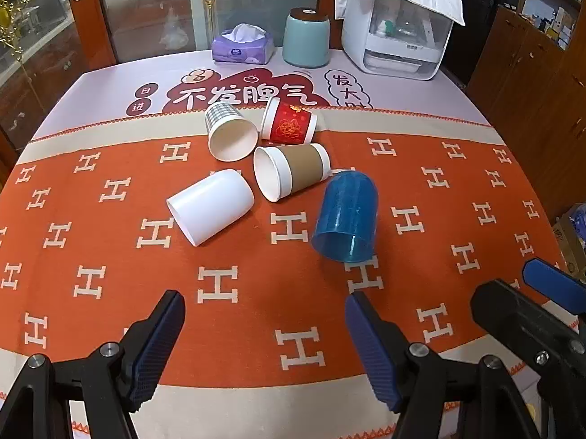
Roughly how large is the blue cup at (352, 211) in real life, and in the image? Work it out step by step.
Actual span ≈ 11.2 cm
Edges: (338, 262), (363, 173)
Apparent span = √((363 − 338)² + (262 − 173)²) = 92 px
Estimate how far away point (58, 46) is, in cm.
120.8
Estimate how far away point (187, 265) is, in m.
0.322
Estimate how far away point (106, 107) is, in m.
0.512
